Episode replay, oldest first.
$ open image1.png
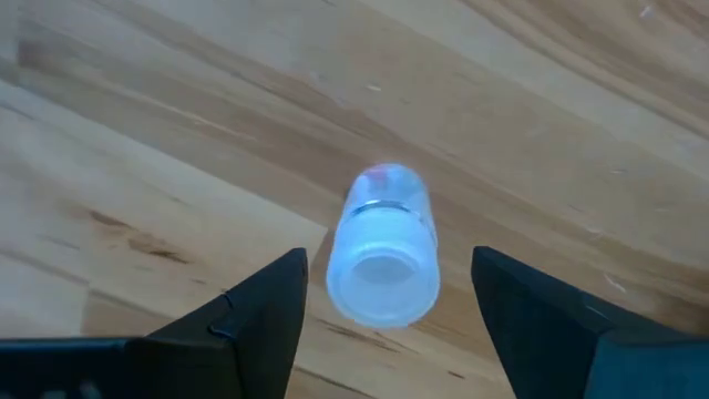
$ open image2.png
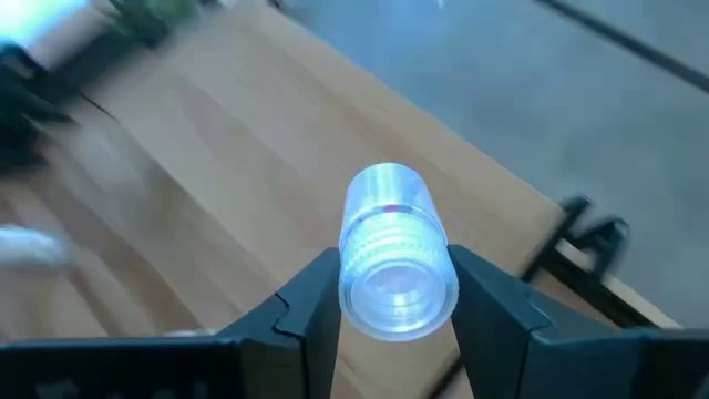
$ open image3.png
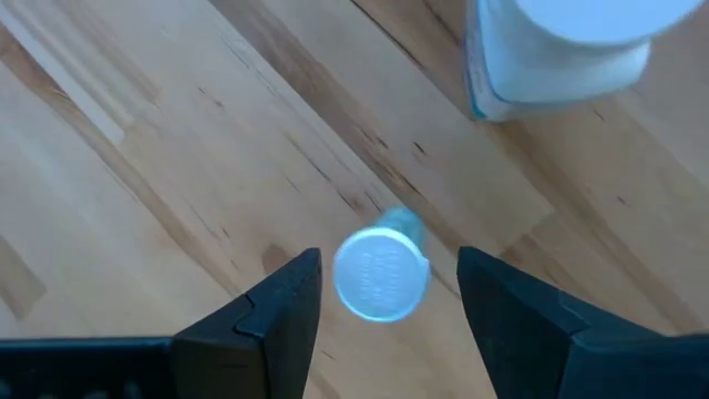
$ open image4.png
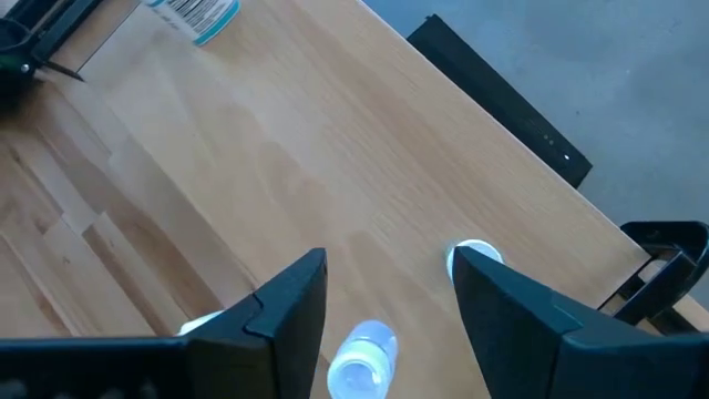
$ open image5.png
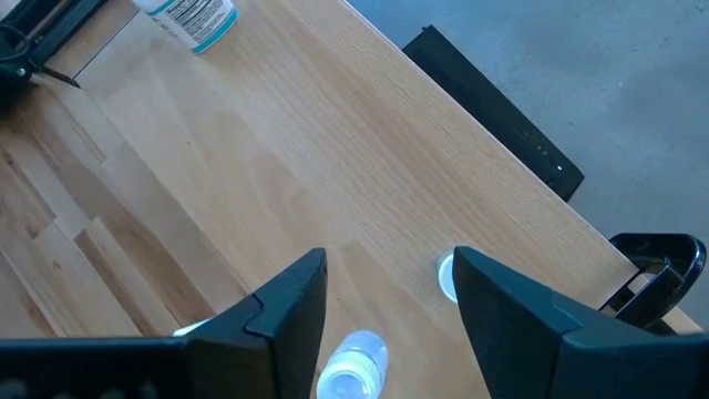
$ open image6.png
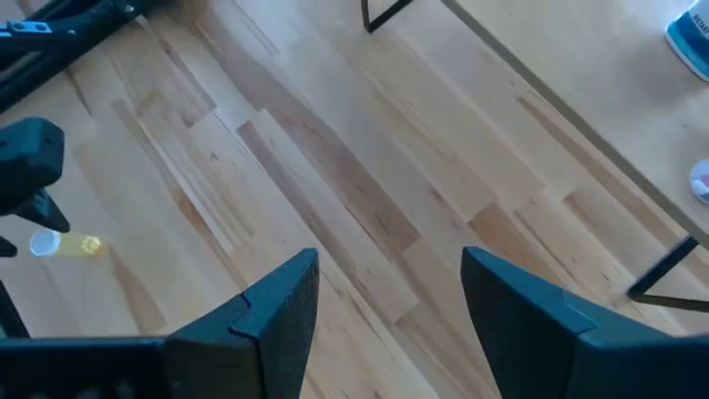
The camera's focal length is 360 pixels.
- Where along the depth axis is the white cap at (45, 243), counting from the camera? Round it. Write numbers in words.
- thirty-four centimetres
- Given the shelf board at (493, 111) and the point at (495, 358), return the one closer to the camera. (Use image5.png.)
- the point at (495, 358)
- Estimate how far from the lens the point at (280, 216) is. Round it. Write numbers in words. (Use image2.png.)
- thirty centimetres
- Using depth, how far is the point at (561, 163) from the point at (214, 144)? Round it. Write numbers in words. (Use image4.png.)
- sixty-six centimetres
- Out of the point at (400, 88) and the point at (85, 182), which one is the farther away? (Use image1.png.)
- the point at (85, 182)
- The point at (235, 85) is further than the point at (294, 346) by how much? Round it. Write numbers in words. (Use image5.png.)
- twenty-one centimetres
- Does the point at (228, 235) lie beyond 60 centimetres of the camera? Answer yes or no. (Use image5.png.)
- no
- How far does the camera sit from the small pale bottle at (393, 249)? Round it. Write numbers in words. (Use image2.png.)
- nine centimetres
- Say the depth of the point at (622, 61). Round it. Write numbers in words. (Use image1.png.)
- thirteen centimetres
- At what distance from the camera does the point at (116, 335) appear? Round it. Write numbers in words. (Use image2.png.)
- forty-two centimetres
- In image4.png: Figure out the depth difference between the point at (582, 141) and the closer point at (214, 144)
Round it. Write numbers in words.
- eighty-seven centimetres
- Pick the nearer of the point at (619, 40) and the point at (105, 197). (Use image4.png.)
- the point at (105, 197)
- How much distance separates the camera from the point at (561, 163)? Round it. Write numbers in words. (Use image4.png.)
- sixty-nine centimetres
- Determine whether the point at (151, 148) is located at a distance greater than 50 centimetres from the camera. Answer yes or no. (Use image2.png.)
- no
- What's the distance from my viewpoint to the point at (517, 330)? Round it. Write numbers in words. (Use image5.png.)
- seven centimetres
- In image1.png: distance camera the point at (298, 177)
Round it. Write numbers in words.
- sixteen centimetres
